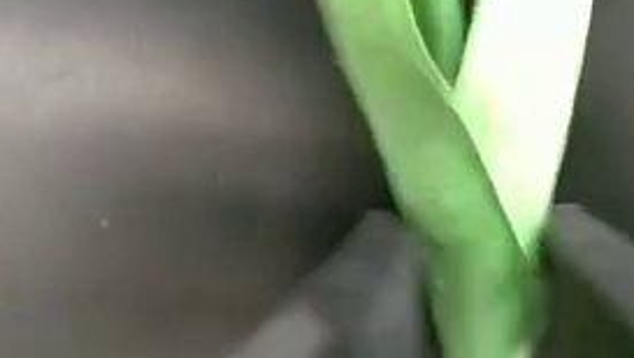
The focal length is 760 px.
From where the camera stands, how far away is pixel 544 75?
0.301ft

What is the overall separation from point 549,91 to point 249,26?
4.1 cm

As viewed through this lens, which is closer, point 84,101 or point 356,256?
point 356,256

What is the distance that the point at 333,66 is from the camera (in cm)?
10.3

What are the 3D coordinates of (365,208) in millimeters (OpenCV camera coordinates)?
(7, 4, 107)

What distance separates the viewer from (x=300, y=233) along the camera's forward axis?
109mm

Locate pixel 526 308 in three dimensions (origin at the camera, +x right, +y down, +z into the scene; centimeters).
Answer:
(2.8, 1.7, 10.1)

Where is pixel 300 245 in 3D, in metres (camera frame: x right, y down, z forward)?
(-0.002, 0.009, 0.109)

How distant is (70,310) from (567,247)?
70 millimetres

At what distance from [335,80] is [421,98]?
0.050 ft

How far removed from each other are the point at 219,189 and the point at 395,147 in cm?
2.7

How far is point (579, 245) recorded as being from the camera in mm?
88

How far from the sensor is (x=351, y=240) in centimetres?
9.3

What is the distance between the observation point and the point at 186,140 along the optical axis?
0.352 ft

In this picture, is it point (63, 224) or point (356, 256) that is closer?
point (356, 256)

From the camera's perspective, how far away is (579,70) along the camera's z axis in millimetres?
93

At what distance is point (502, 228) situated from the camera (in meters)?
0.10

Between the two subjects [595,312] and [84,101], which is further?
[84,101]

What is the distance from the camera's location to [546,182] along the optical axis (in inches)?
3.73

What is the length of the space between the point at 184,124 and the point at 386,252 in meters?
0.04

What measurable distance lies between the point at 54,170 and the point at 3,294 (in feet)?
0.07
